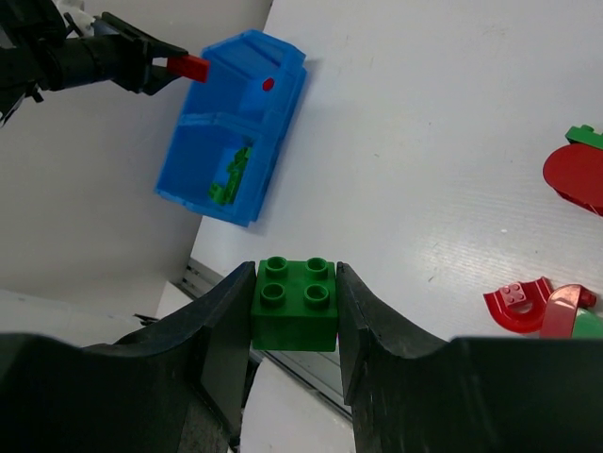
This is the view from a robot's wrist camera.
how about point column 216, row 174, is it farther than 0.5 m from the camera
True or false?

true

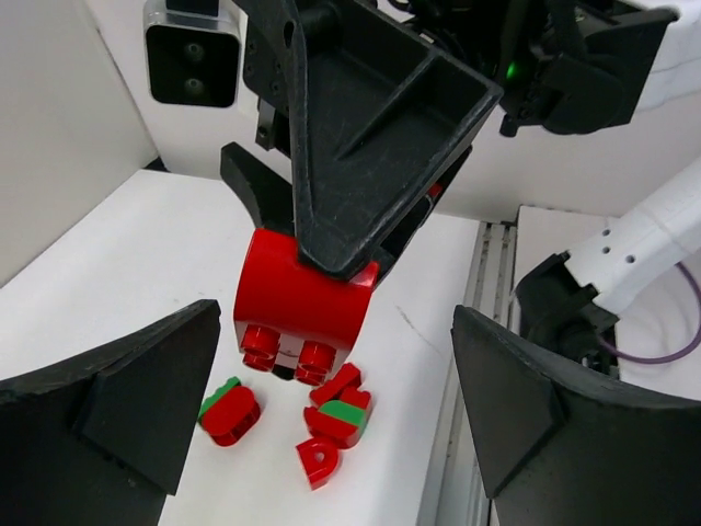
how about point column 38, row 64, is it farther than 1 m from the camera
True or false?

false

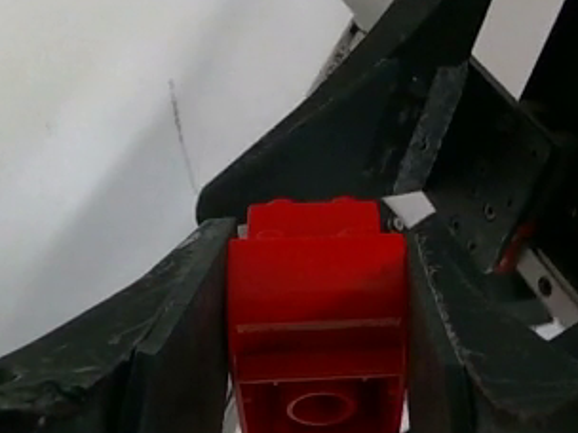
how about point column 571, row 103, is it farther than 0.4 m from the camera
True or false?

false

